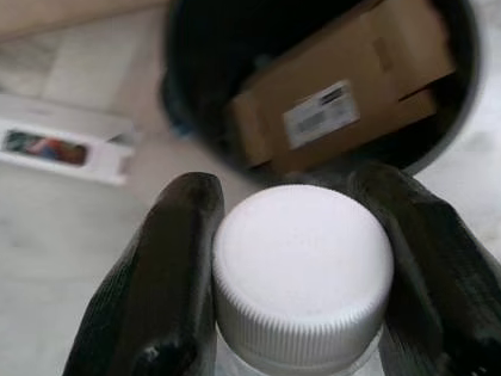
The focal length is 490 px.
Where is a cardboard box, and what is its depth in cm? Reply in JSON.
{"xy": [345, 88], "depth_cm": 57.4}
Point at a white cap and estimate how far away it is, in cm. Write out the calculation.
Location: (302, 256)
Edges: (215, 282), (390, 282)
Span in the image = 390 - 215 = 175 px
Real span ≈ 2.6 cm
Distance from the camera = focal length * real span / span in the image = 490 * 2.6 / 175 = 7.3 cm
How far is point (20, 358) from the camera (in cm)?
66.0
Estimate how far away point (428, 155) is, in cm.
43.4
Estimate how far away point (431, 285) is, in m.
0.06
